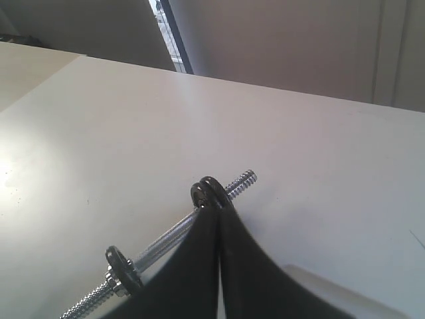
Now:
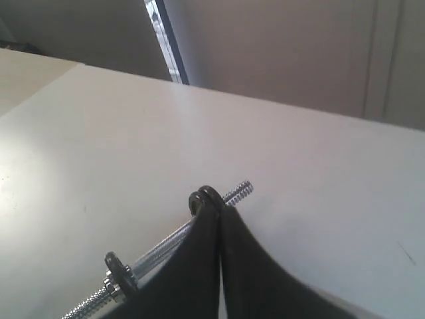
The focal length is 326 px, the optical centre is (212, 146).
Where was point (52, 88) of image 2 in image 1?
[54, 80]
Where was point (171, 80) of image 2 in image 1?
[174, 69]
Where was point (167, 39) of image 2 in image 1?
[169, 27]
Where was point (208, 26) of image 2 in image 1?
[210, 12]
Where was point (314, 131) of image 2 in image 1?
[319, 117]
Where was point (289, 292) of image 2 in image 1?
on the gripper
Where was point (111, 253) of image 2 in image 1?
[112, 247]
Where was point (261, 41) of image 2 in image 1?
[265, 26]
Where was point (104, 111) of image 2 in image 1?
[105, 103]
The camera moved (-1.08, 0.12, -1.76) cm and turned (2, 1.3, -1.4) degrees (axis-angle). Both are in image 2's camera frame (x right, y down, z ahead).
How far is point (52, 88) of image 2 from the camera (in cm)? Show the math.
Same point in image 1: (54, 80)
Lens distortion: small
Without the rotation = (54, 80) rotated by (-2, -1.3, 1.4) degrees = (47, 87)
Shift in x = 47 − 52 = -5 px, too small to triangulate
Depth by eye ≈ 119.1 cm
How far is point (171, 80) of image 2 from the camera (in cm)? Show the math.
Same point in image 1: (174, 69)
Lens distortion: small
Without the rotation = (174, 69) rotated by (-2, -1.3, 1.4) degrees = (169, 80)
Shift in x = 169 − 171 = -2 px, too small to triangulate
Depth by eye ≈ 199.5 cm
